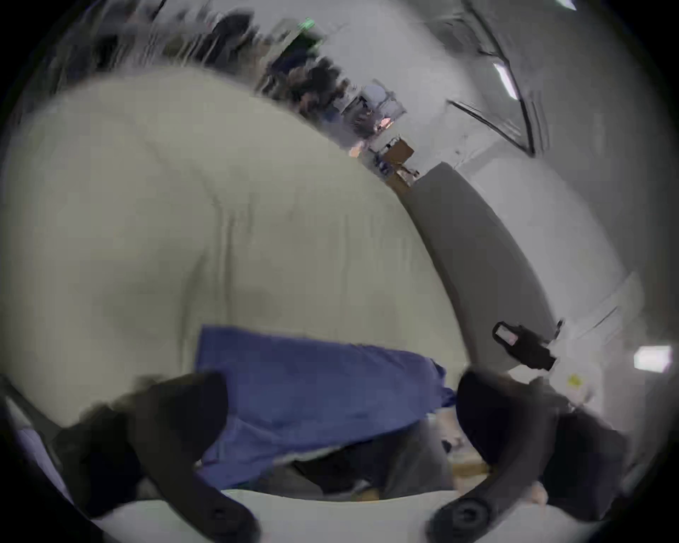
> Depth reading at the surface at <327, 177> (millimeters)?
roughly 661 mm
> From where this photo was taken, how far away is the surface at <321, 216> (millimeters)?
roughly 494 mm
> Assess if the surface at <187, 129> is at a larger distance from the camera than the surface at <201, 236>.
yes
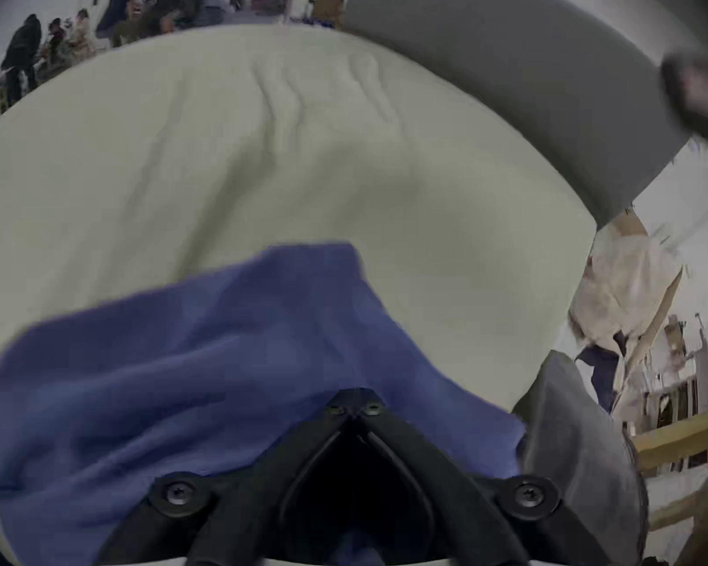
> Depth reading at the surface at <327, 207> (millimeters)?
roughly 182 mm
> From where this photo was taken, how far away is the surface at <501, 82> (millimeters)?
roughly 511 mm
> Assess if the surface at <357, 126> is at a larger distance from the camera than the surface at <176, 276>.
yes
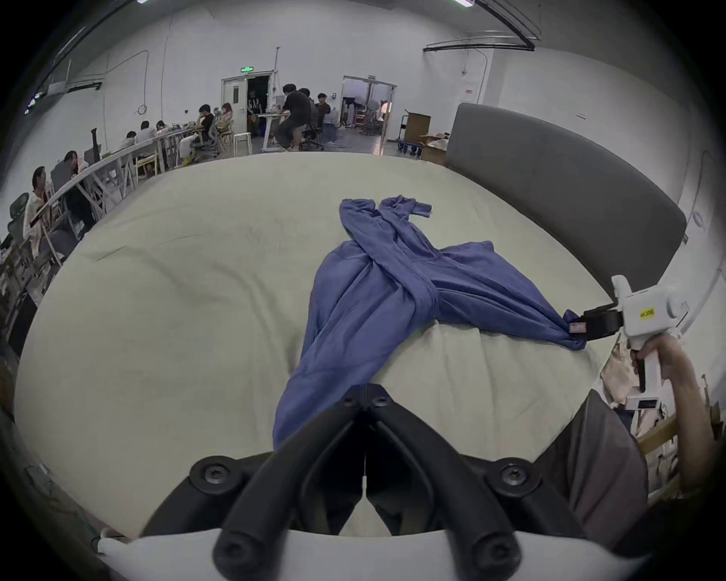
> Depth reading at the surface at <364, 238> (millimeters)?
roughly 380 mm
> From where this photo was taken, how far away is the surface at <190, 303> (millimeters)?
roughly 245 mm
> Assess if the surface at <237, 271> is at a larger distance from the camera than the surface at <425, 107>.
no
